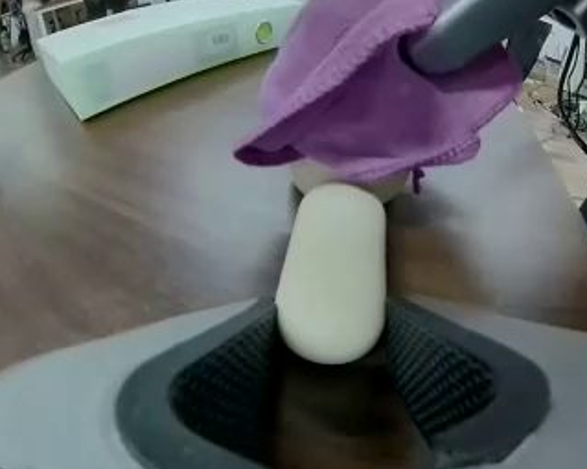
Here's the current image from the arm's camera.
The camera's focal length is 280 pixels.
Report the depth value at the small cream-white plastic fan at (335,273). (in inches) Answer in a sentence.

Along the camera's viewing axis, the small cream-white plastic fan at (335,273) is 4.0 in out.

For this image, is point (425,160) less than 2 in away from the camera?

No.

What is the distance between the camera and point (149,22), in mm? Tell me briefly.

The range from the camera to point (149,22) is 230 mm.

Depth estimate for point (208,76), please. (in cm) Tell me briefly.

The distance between the lens and point (208,76) is 27.3 cm.

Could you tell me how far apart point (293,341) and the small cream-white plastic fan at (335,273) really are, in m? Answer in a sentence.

A straight line from point (293,341) to the small cream-white plastic fan at (335,273) would be 0.028 m long.

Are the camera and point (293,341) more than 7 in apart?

No.

